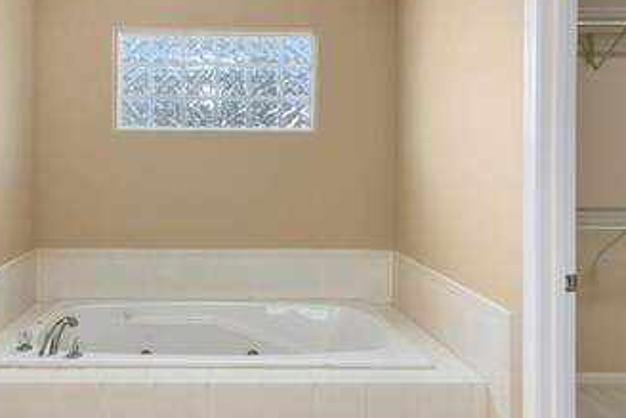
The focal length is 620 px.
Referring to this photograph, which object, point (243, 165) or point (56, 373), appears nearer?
point (56, 373)

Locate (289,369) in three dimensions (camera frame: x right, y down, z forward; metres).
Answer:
(-0.10, 0.62, 2.48)

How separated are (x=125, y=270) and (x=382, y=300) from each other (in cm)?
149

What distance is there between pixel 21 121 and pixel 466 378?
8.09 ft

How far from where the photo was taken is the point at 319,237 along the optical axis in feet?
12.0

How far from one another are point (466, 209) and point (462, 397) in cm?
73

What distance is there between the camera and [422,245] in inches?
127

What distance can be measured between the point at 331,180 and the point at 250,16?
3.45 feet

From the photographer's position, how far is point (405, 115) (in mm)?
3466

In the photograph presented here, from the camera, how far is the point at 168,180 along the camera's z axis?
3.50m

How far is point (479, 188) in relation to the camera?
2.50 metres

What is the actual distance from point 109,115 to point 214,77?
2.11 ft

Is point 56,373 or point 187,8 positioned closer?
point 56,373

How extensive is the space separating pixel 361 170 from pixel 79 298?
5.83ft

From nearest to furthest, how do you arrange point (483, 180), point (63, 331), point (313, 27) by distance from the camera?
point (483, 180) < point (63, 331) < point (313, 27)

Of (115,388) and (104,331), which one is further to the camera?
(104,331)

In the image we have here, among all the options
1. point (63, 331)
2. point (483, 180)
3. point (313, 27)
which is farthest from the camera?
point (313, 27)

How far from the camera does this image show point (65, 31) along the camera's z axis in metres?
3.36

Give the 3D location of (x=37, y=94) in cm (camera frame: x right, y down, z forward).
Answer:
(-157, -65, 336)

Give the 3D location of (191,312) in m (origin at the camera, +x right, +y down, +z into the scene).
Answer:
(-0.68, 0.57, 3.44)

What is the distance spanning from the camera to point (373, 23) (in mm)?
3580

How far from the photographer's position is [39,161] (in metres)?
3.40

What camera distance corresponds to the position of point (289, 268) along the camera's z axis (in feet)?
11.9
